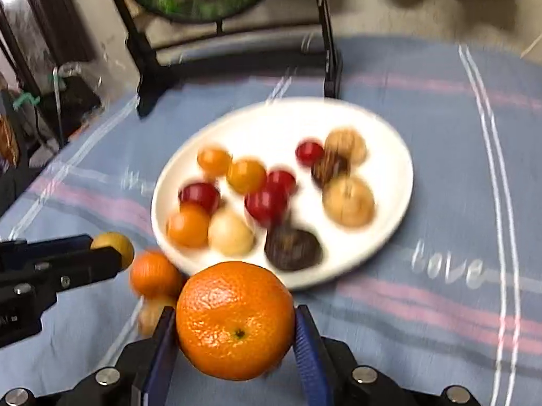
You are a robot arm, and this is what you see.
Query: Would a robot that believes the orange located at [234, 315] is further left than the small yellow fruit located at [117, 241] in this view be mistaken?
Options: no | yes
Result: yes
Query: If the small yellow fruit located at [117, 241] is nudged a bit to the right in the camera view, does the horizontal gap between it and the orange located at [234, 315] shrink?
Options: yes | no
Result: yes
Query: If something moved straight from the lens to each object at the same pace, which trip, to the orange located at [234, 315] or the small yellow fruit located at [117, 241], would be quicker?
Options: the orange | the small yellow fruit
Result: the orange
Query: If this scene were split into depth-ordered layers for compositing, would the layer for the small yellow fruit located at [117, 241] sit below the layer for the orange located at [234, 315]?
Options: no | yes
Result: yes
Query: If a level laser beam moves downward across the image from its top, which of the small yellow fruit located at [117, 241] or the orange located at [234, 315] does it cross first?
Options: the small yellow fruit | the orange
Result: the small yellow fruit
